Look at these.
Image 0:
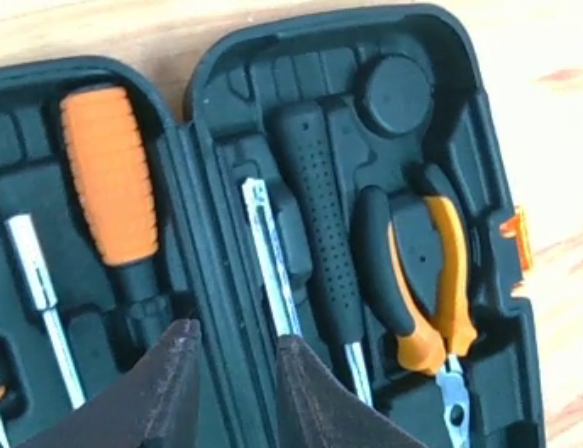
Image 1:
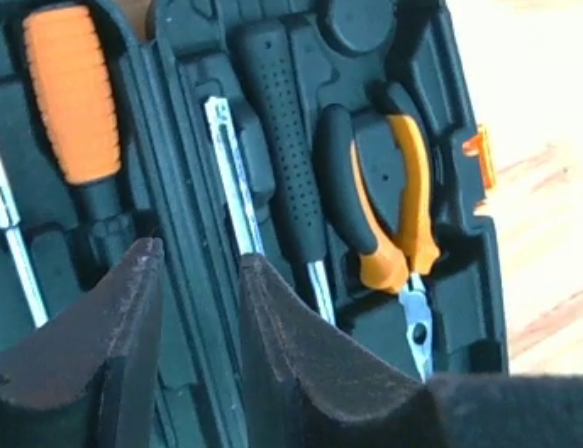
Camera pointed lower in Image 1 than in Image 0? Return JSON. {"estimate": "yes"}
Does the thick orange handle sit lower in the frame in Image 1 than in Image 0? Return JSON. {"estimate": "no"}
